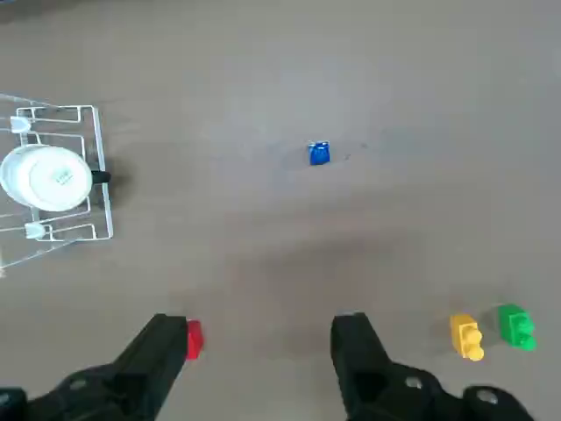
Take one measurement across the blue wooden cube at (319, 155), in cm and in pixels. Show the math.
Physical span: about 3.4 cm
Endpoints: (318, 142), (320, 164)
Span in the image = sqrt((320 - 318)^2 + (164 - 142)^2) = 22 px
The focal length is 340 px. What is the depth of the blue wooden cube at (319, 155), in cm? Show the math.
Depth = focal length * physical span / span in the image = 340 * 3.4 / 22 = 52.5 cm
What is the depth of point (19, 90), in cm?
56.9
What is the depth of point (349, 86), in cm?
55.5
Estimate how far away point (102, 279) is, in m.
0.619
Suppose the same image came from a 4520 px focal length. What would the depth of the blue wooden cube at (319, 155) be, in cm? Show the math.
Depth = focal length * physical span / span in the image = 4520 * 3.4 / 22 = 698.5 cm
